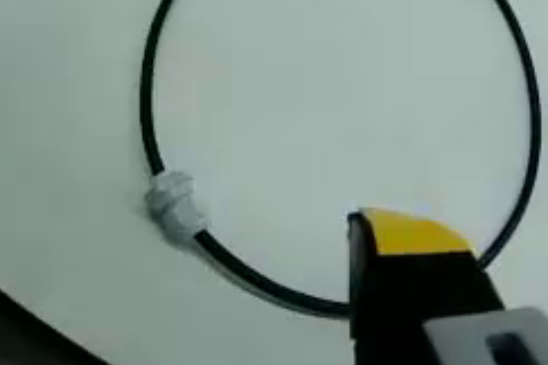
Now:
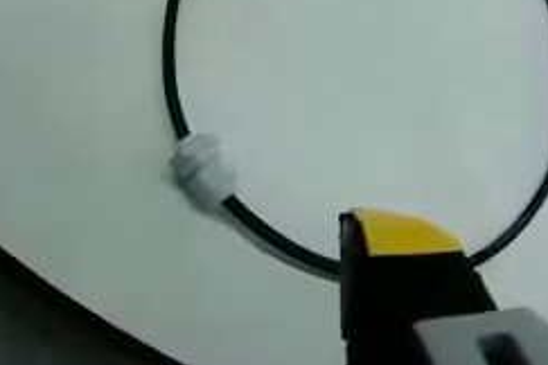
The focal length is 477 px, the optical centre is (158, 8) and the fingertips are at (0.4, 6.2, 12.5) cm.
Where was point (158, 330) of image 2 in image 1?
[129, 355]
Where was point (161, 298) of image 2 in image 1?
[132, 326]
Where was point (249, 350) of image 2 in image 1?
out of view
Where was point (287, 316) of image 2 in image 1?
[257, 346]
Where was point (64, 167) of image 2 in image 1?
[40, 196]
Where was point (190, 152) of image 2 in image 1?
[164, 187]
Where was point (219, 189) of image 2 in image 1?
[190, 224]
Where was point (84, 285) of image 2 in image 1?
[56, 308]
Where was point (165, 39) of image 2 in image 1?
[143, 78]
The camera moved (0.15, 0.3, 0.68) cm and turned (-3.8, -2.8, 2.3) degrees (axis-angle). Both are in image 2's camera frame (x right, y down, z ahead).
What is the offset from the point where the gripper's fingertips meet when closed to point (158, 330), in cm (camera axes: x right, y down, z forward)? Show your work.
Match in image 1: (129, 355)
Lens distortion: too large to triangulate
Estimated depth ≈ 16.5 cm
Right of the camera ≈ 0.0 cm
Down from the camera ≈ 13.4 cm
Offset = (right, down, depth) - fingertips = (0.0, 13.4, 16.5) - (0.4, 6.2, 12.5) = (-0.4, 7.2, 4.0) cm
If I closed now, would that point be between the fingertips? no
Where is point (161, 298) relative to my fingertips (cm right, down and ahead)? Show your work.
Match in image 1: (132, 326)
Lens distortion: too large to triangulate
Estimated depth ≈ 17.4 cm
Right of the camera ≈ 0.1 cm
Down from the camera ≈ 12.2 cm
Offset = (right, down, depth) - fingertips = (0.1, 12.2, 17.4) - (0.4, 6.2, 12.5) = (-0.3, 6.0, 4.9) cm
If I closed now, would that point be between the fingertips? no
